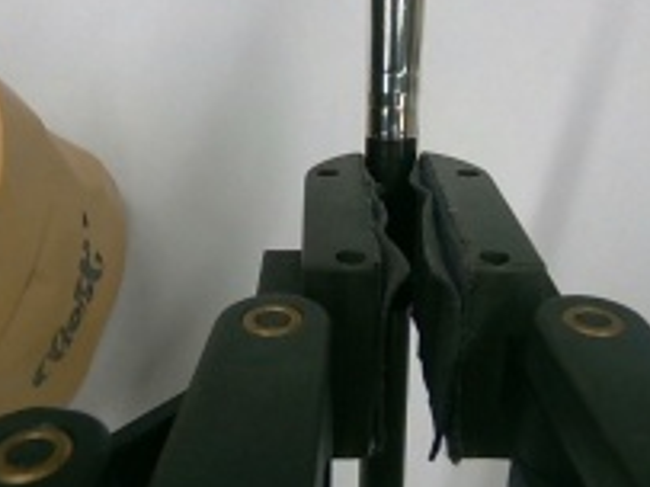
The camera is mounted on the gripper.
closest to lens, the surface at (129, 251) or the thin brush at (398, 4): the thin brush at (398, 4)
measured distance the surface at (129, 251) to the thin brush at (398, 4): 5.0 in
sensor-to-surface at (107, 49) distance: 8.1 in
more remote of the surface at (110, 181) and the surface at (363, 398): the surface at (110, 181)
